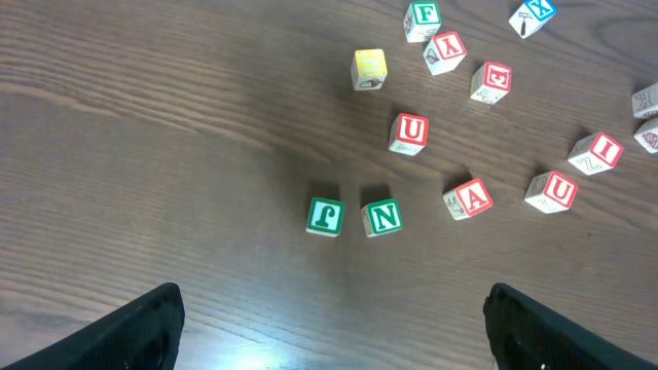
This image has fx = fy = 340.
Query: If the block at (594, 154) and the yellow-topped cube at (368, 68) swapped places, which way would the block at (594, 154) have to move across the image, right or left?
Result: left
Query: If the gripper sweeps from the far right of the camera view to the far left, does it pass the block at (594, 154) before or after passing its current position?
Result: before
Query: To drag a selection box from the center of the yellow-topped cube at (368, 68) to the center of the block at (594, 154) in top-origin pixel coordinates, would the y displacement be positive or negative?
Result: positive
